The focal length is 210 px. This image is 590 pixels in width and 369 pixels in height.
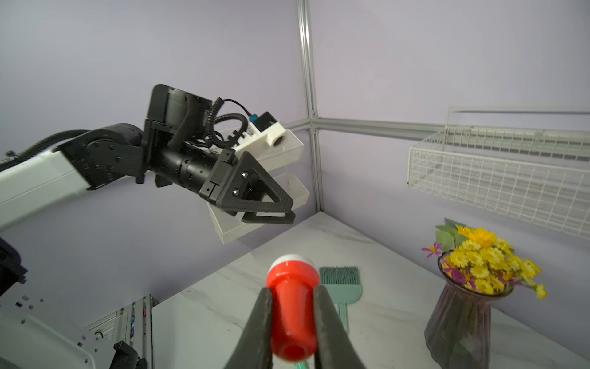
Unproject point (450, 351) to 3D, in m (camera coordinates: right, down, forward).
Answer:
(0.299, 0.301, 0.389)

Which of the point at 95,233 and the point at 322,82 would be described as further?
the point at 322,82

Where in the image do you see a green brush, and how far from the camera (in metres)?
(340, 281), 0.613 metres

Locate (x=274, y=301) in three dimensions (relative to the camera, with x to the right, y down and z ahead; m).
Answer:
(-0.007, 0.047, 0.086)

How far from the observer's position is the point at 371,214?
0.761 m

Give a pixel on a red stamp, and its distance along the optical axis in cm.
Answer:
(293,306), 8.1 cm

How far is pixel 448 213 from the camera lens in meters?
0.543

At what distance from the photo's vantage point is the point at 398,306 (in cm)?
53.2

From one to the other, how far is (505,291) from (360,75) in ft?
1.841

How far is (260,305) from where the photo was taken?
0.081 m

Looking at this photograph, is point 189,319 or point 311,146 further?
point 311,146

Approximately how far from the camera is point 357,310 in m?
0.539

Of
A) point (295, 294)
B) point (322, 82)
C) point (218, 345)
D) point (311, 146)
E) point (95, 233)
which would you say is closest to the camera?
point (295, 294)

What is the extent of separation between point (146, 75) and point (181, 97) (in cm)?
41.1

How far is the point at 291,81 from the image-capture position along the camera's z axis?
77.9 cm

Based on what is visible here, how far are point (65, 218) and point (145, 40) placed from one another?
1.546 feet

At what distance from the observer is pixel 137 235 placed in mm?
626

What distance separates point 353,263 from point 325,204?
1.133 feet

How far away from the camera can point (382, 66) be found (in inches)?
22.13
